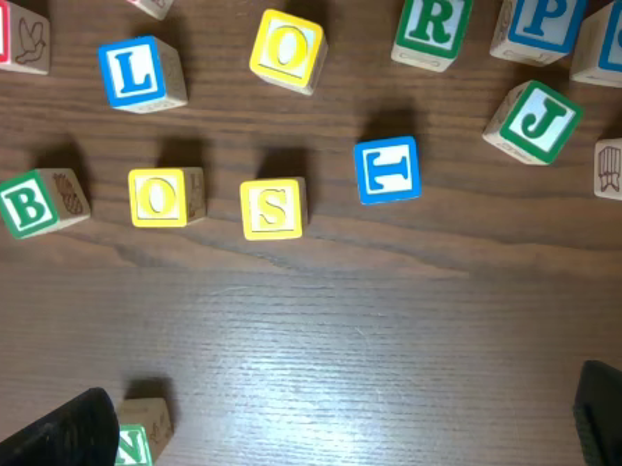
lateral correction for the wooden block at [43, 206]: Left.
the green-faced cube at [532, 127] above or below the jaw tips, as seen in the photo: Above.
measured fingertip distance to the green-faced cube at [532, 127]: 17.9 centimetres.
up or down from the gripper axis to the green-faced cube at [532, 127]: Up.
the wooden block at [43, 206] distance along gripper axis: 15.2 centimetres.
